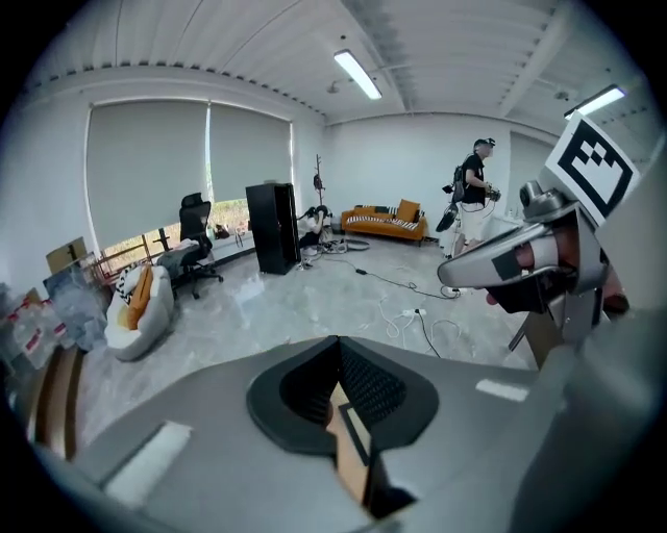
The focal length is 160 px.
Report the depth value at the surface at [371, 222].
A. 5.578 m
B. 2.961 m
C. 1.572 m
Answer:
B. 2.961 m
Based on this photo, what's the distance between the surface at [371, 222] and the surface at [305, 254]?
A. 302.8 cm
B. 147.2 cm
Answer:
B. 147.2 cm
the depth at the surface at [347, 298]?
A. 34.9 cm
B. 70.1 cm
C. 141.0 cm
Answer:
C. 141.0 cm
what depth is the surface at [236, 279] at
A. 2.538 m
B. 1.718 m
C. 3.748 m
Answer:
B. 1.718 m
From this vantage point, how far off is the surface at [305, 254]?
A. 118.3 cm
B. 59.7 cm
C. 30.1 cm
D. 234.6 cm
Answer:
D. 234.6 cm
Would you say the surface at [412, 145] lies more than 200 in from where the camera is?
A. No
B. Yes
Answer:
A. No
